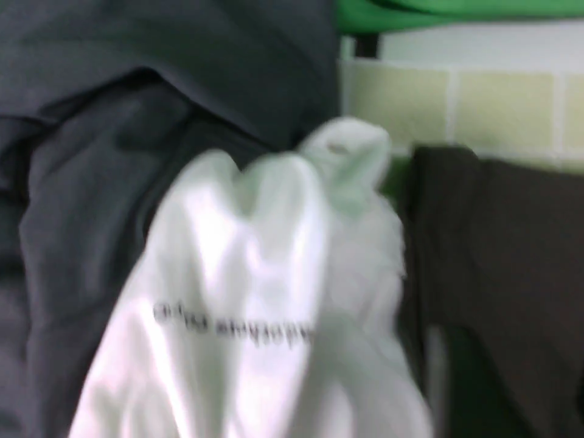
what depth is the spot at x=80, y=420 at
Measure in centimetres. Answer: 13.6 cm.
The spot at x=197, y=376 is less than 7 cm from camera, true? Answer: No.
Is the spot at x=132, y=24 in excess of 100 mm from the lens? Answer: Yes.
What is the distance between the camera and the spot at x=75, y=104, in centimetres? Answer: 15.2 cm.
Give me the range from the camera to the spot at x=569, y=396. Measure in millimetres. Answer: 235 mm.
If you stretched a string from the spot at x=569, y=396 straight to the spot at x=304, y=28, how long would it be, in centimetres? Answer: 19.0 cm.
